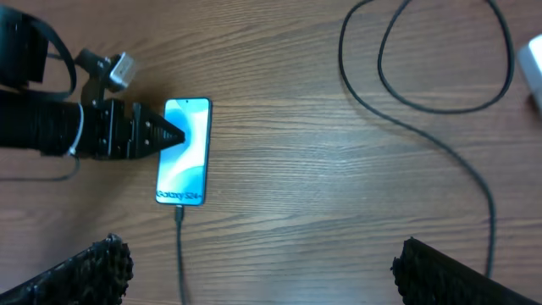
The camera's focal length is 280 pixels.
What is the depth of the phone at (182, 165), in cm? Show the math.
Actual span ≈ 15.8 cm
Endpoints: (179, 204), (189, 99)
Span in the image = √((189 - 179)² + (204 - 99)²) = 105 px
Depth = focal length × actual span / span in the image = 280 × 15.8 / 105 = 42.1 cm
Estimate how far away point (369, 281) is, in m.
0.345
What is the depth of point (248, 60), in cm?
41.8
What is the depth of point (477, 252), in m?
0.330
